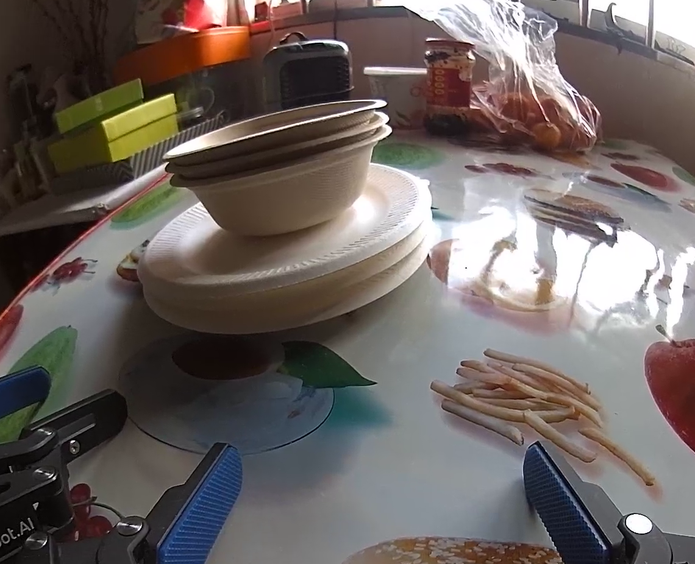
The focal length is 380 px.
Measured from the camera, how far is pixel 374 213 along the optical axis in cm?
21.3

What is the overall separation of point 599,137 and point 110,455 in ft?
2.299

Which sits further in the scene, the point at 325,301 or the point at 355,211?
the point at 355,211

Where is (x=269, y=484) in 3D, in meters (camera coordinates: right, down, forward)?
(-0.027, 0.065, 0.109)

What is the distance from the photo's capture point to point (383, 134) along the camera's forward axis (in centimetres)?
18.5

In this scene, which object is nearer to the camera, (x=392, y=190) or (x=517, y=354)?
(x=517, y=354)

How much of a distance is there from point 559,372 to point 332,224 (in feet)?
0.460

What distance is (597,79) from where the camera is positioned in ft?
1.716

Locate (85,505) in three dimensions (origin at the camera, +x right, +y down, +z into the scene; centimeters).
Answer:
(-10.6, 8.0, 10.0)

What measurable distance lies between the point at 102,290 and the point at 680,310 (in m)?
0.379

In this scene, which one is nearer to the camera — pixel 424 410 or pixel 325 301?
pixel 424 410

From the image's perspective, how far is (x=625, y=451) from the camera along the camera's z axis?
99 millimetres

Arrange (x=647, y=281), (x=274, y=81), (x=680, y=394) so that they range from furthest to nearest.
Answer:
(x=274, y=81)
(x=647, y=281)
(x=680, y=394)

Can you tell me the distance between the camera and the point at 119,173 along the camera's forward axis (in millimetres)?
480

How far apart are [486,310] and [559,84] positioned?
0.445 m

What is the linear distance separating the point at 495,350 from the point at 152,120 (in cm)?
61.5

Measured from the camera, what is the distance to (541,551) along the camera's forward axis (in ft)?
0.256

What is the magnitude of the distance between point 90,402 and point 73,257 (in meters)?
0.239

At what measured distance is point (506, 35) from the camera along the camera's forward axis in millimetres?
435

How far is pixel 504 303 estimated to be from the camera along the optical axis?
0.568ft

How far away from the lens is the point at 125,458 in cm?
11.8

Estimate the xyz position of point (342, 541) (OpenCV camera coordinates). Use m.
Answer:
(-0.003, 0.075, 0.091)

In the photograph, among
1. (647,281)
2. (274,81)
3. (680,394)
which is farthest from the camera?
(274,81)
